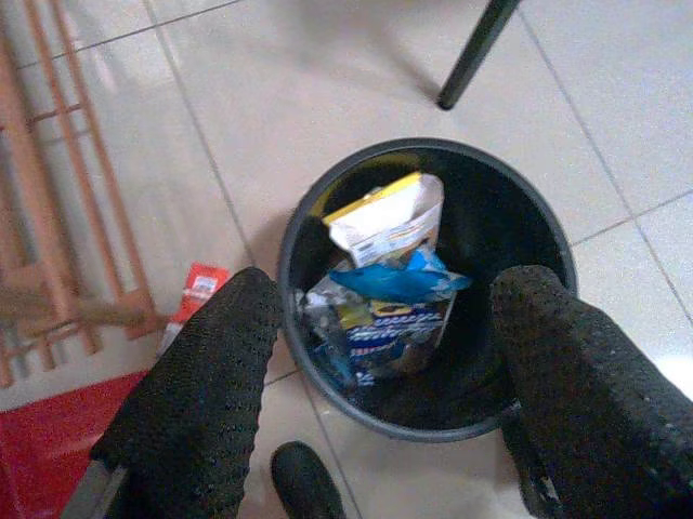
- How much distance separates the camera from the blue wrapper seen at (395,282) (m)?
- 0.439 m or so.
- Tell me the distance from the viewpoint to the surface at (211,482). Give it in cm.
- It's 6.5 cm away.
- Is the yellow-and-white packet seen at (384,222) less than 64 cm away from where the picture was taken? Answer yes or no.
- yes
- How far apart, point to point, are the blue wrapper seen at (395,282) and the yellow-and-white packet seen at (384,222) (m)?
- About 0.063 m apart.
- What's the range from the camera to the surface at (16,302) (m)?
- That's 0.288 m.
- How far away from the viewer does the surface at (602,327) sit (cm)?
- 7.1 cm from the camera.
